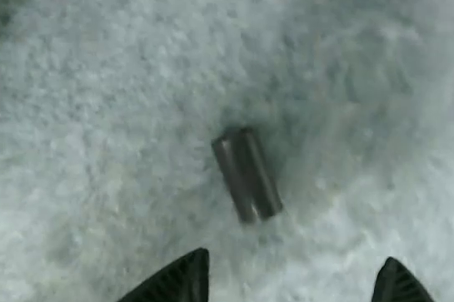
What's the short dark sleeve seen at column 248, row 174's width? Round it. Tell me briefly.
roughly 2cm

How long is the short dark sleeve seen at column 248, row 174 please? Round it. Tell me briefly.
4cm.

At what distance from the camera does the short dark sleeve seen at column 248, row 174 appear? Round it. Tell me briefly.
Approximately 14cm.

